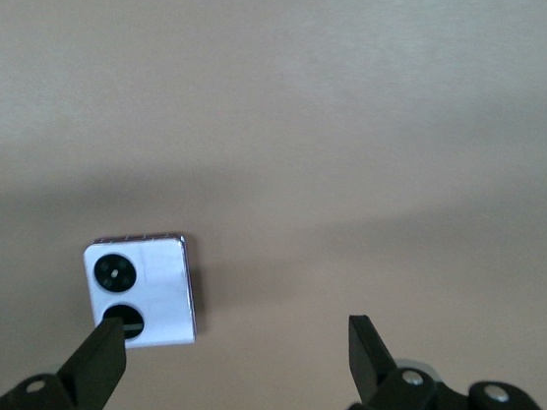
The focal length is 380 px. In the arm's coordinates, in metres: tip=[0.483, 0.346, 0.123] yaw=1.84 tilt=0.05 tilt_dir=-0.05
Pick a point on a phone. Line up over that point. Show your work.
Phone: at (140, 289)
Going straight down, the gripper lands at: (248, 236)
Offset right in the image ≈ -0.079 m
Offset up in the image ≈ -0.034 m
Image right, in the arm's axes = (cos(yaw), sin(yaw)) = (cos(1.84), sin(1.84)) = (-0.266, 0.964)
Image up, in the arm's axes = (-sin(yaw), cos(yaw)) = (-0.964, -0.266)
Move = offset right × image right + offset up × image up = -0.079 × (-0.266, 0.964) + (-0.034) × (-0.964, -0.266) = (0.054, -0.067) m
New position = tip + move = (0.483, 0.346) + (0.054, -0.067) = (0.537, 0.279) m
Distance to move = √(0.054² + (-0.067)²) = 0.086 m
Lined up to begin with (within 0.02 m)? 0.086 ≥ 0.02, so no
